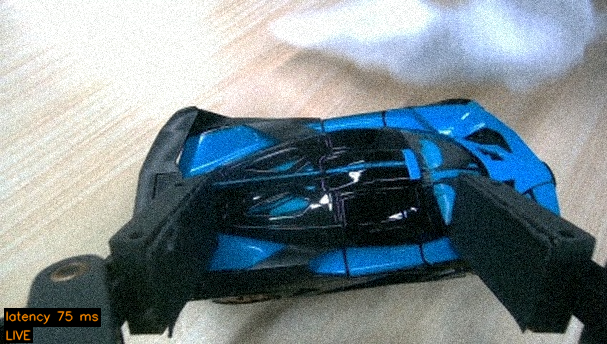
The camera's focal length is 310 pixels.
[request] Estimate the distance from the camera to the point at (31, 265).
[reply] 122 mm.
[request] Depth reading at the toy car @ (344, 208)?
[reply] 98 mm.
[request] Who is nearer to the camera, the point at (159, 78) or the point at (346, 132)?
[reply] The point at (346, 132).
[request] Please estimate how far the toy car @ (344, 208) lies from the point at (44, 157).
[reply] 146 mm.
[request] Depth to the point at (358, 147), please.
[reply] 108 mm.
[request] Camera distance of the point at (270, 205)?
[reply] 102 mm.
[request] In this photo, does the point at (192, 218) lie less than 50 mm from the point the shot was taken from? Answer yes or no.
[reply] No.
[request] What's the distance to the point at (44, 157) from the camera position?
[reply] 147 mm.
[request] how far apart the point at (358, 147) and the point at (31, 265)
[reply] 135 mm.
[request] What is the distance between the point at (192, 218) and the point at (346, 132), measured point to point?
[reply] 65 mm.
